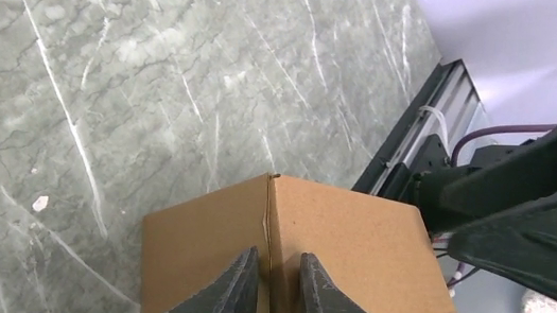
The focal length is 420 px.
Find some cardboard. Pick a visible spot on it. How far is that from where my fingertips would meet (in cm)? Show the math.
Where the fingertips would meet: at (279, 261), depth: about 14.9 cm
Cardboard: at (371, 243), depth: about 18.5 cm
Ahead = object depth - fingertip depth = 18.5 - 14.9 = 3.6 cm
Right of the fingertips: about 4.0 cm
Down from the fingertips: about -0.4 cm
Distance = sqrt(ahead^2 + right^2 + down^2) = sqrt(3.6^2 + 4.0^2 + (-0.4)^2) = 5.4 cm
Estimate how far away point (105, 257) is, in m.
0.20
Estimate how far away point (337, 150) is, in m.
0.36
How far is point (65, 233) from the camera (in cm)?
19.4
